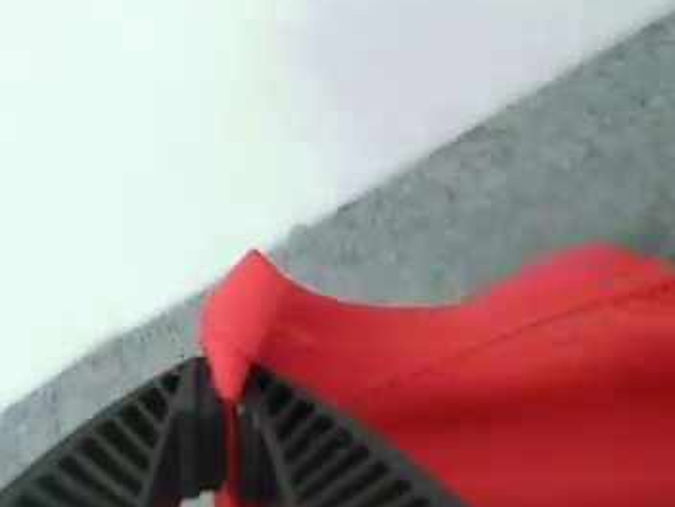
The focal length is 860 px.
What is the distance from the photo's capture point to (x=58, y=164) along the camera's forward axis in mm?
332

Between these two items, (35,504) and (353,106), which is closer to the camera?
(35,504)

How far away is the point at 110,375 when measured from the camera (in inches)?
15.65

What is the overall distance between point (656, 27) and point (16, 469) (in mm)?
344

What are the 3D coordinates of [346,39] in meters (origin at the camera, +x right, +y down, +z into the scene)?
(0.003, -0.084, 0.341)

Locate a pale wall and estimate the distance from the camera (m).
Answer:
(48, 4), 0.288 m

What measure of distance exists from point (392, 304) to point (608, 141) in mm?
110

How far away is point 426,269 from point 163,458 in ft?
0.855

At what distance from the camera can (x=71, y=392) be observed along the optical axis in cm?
40.1

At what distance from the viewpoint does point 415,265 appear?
366 mm

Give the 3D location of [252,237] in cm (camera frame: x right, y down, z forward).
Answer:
(-4.0, -0.8, 40.0)

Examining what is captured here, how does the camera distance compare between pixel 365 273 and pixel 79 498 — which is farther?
pixel 365 273

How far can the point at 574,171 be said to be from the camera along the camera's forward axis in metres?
0.360

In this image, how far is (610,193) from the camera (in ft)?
1.146

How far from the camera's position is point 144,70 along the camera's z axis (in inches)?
12.45

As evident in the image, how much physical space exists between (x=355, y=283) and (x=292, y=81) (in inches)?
3.53

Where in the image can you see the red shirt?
[583,429]

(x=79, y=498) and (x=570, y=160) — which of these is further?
(x=570, y=160)

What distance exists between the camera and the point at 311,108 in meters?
0.361
